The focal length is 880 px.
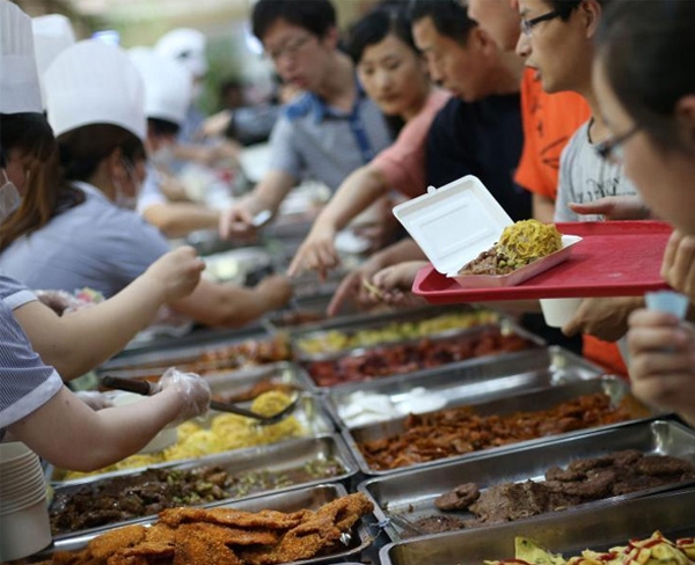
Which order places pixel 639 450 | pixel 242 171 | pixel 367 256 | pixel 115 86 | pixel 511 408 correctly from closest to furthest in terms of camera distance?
pixel 639 450, pixel 511 408, pixel 115 86, pixel 367 256, pixel 242 171

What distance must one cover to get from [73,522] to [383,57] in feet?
7.47

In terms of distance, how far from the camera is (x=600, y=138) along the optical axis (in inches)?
85.0

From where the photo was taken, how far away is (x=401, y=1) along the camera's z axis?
396 cm

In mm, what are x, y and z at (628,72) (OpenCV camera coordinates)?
(366, -274, 1150)

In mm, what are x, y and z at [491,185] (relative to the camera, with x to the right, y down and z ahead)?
(509, -342, 3117)

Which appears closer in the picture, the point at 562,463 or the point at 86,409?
the point at 86,409

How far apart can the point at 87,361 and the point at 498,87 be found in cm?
174

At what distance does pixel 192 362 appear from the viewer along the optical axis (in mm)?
3758

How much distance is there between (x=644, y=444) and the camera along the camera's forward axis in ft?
7.27

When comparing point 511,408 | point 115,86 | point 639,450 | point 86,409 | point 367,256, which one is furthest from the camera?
point 367,256

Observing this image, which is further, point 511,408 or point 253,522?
point 511,408

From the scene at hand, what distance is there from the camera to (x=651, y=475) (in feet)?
6.36

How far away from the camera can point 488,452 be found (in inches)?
86.1

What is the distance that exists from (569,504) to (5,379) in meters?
1.18

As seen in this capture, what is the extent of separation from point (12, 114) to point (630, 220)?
146 cm

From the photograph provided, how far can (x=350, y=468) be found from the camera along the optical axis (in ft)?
7.41

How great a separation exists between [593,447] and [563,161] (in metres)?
0.74

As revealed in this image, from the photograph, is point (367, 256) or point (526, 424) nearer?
point (526, 424)

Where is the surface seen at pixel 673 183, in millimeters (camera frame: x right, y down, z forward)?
(428, -130, 1159)

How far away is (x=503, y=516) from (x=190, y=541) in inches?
25.7

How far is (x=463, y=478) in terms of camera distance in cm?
216

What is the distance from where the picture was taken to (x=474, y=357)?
3.23 m
